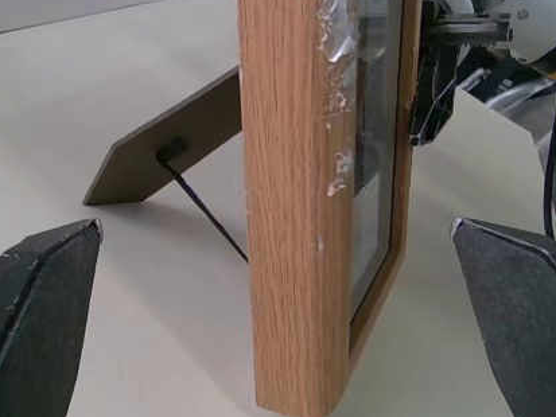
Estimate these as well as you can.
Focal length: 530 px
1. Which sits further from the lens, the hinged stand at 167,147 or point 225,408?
the hinged stand at 167,147
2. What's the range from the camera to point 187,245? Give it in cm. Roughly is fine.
23 centimeters
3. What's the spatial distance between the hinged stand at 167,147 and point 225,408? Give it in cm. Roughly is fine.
10 centimeters
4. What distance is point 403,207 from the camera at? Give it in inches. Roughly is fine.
10 inches
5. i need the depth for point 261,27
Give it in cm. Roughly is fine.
12 centimeters
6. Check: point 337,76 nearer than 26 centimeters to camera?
yep
